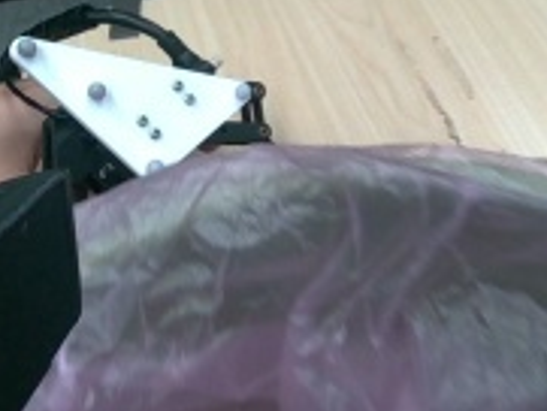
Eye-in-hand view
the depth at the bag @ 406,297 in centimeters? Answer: 14.1
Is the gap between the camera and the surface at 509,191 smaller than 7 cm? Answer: no
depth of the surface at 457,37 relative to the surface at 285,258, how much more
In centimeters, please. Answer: 29.6
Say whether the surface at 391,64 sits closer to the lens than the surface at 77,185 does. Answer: no
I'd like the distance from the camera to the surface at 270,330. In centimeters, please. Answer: 14.7
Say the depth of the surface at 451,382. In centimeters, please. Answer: 14.4
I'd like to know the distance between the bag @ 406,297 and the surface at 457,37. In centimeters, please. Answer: 33.8
